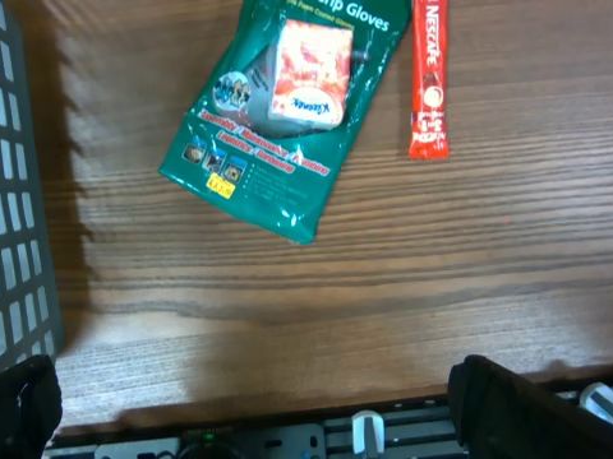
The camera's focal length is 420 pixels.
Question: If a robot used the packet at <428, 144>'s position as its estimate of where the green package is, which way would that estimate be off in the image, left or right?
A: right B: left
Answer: A

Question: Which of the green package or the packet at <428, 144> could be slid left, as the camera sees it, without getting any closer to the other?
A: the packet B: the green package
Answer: B

